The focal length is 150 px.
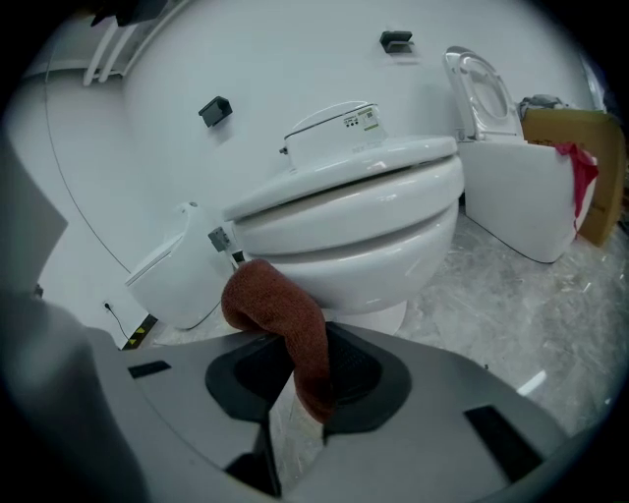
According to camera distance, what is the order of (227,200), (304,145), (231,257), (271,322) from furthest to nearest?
(227,200) > (231,257) > (304,145) > (271,322)

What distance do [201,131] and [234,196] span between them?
0.543 metres

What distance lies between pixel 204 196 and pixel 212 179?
0.167 m

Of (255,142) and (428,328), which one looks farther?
(255,142)

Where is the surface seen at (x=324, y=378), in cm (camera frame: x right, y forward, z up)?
(0.8, 8.5, -9.2)

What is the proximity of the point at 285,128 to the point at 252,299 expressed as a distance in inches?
37.53

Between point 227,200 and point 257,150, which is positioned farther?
point 227,200

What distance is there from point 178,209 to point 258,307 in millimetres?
1071

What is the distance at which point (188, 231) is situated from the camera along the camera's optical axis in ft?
2.104

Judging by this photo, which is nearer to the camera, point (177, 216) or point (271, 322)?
point (271, 322)

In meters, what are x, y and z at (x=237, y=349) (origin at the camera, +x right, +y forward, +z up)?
(-0.036, 0.057, -0.047)

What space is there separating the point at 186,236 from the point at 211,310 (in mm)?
443

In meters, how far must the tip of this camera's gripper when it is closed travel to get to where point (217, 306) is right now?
0.907

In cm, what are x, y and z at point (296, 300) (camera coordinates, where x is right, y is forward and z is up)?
(-1.0, 8.1, -2.9)

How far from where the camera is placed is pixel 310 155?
1.601 ft

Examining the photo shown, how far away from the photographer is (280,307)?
78 millimetres

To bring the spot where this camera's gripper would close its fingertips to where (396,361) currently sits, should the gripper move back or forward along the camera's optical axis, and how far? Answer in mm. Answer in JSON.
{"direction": "back", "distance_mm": 57}

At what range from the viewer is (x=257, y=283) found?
8.2 cm

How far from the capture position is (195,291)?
64.2 centimetres

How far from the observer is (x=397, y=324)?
1.178 feet

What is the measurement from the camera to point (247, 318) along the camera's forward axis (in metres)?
0.086

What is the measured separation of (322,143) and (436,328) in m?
0.690

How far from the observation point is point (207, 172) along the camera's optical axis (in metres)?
0.854

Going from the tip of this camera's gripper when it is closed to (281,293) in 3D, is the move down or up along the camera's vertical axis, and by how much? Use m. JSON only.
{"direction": "up", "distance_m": 0.028}

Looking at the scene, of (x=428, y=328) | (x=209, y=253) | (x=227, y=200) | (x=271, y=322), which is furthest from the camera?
(x=227, y=200)

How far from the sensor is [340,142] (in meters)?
0.448

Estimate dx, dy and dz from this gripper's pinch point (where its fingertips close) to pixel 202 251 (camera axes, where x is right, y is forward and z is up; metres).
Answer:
(-0.605, 0.600, 0.045)
